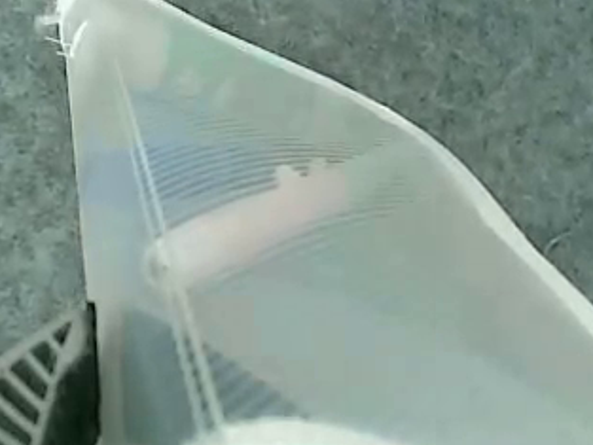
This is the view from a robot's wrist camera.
more distant: point (25, 48) or point (442, 129) ... point (442, 129)
which nearer point (580, 146) or point (169, 4) ... point (169, 4)
point (52, 302) observed depth ... 25 cm
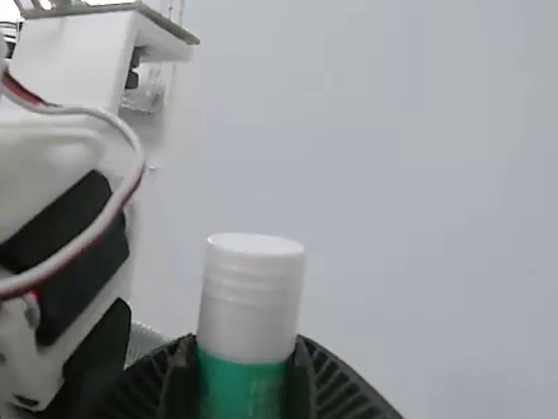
more distant: point (473, 171) or the glue stick located at (241, 374) ... point (473, 171)
which nearer point (20, 172) or point (211, 123) ... point (20, 172)
point (519, 172) observed depth ... 38 cm
